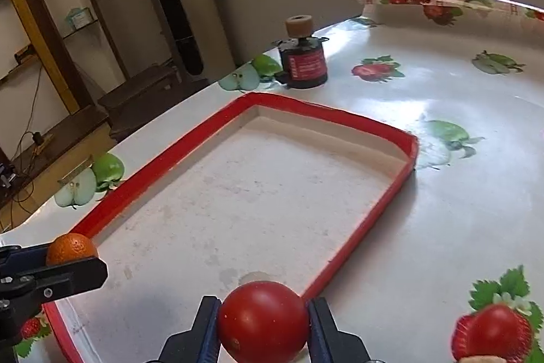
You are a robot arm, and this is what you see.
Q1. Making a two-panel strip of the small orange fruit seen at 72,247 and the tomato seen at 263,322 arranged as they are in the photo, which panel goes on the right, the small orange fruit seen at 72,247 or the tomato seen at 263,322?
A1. The tomato

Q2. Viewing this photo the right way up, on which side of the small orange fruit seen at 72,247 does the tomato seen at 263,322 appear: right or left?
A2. Right

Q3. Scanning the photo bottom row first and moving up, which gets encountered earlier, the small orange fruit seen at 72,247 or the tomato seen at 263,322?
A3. The tomato

